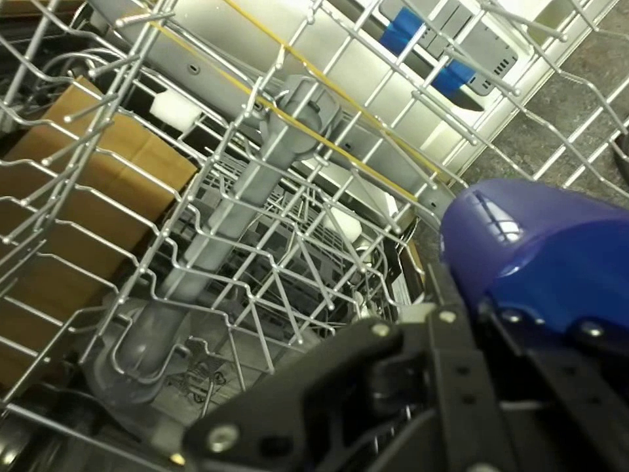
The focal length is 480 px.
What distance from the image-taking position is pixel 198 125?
0.606 meters

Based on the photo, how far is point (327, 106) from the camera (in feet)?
1.211

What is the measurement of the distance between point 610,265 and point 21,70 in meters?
0.365

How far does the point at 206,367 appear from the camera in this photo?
1.444 feet

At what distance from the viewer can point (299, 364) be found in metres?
0.108

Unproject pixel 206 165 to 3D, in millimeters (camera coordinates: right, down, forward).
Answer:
(-75, -49, 345)

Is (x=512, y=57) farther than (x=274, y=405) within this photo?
Yes

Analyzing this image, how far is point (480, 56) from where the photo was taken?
2.117 ft

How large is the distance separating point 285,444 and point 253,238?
343 millimetres

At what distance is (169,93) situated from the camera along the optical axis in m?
0.597

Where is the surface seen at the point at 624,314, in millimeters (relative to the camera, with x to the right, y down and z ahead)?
(84, 21, 124)

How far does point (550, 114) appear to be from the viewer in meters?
0.872

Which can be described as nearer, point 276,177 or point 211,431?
point 211,431

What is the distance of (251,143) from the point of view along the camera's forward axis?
37.3 centimetres

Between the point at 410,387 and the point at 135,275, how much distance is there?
31.1 centimetres

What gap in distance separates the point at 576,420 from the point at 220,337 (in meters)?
0.399

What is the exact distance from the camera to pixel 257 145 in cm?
38.2

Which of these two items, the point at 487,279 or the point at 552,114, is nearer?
the point at 487,279

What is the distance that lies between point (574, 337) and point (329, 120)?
0.932 ft

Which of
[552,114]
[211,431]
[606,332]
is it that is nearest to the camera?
[211,431]

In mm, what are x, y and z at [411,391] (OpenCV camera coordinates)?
(25, 41, 123)

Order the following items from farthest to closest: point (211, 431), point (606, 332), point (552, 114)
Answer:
point (552, 114)
point (606, 332)
point (211, 431)

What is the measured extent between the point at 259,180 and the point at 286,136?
4.1 cm
